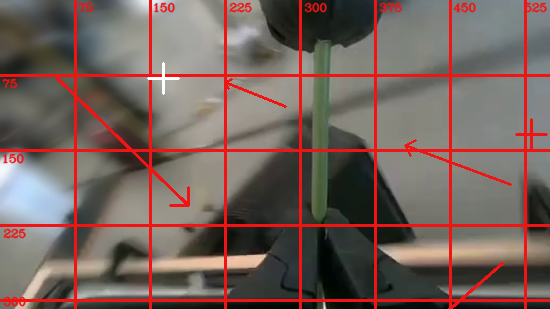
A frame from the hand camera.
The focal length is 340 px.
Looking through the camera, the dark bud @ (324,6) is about 0.1m away.
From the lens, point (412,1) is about 2.2m away.
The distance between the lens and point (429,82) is 1.7m.
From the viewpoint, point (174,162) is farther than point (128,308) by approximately 2.5m.
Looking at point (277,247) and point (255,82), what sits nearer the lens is point (277,247).
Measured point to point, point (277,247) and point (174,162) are 2.5m apart.
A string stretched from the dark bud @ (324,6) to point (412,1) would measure 2.5m.
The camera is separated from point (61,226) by 2.7m.
